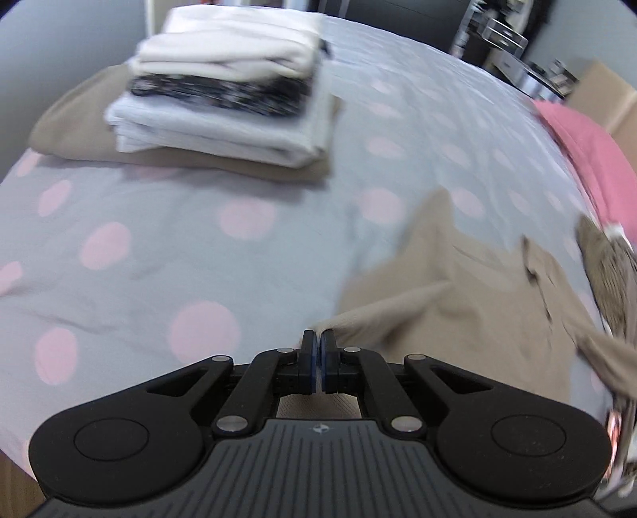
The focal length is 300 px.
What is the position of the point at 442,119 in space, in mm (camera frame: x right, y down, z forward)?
(304, -357, 624)

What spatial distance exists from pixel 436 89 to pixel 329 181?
0.627 m

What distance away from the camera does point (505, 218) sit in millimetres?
477

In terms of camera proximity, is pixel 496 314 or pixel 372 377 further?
pixel 496 314

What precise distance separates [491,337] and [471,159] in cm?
40.6

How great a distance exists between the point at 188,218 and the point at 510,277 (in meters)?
0.475

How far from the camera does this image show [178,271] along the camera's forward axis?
300mm

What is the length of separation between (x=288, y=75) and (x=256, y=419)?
0.988ft

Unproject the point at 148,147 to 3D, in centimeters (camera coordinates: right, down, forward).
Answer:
(-23.2, -15.8, 32.8)

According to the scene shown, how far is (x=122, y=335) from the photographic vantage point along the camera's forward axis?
252 mm

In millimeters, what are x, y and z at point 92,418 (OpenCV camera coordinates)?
(-56, 38, 49)

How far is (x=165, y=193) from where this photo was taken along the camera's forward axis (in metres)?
0.347

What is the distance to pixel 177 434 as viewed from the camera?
0.052m

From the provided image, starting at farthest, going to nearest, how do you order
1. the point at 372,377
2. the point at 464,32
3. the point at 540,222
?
the point at 464,32, the point at 540,222, the point at 372,377

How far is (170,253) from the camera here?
309 millimetres

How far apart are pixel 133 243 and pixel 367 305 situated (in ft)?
0.919

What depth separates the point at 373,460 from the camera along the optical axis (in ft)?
0.160

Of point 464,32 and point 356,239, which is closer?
point 356,239

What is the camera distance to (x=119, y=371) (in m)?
0.235

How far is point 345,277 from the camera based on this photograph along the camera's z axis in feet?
1.110

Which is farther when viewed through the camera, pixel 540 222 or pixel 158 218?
pixel 540 222

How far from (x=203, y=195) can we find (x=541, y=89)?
6.486 ft

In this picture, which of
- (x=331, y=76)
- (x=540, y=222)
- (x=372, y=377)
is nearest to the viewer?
(x=372, y=377)
